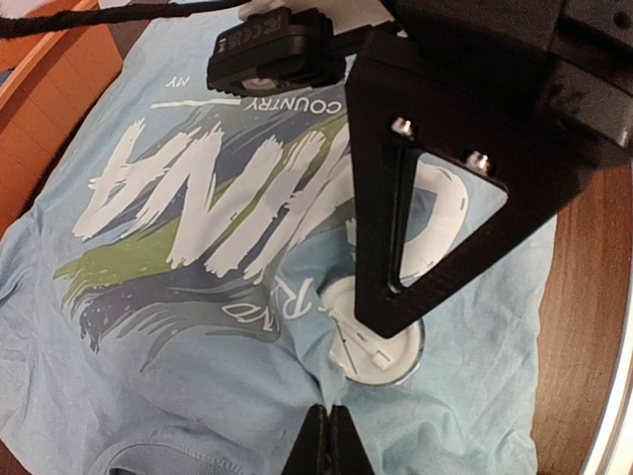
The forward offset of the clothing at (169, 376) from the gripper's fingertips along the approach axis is four centimetres.
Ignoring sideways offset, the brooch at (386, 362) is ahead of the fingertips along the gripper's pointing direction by two centimetres.
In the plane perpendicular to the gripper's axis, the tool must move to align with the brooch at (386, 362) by two centimetres to the right and one centimetre up.
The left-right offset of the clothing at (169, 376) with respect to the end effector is eight centimetres to the left.
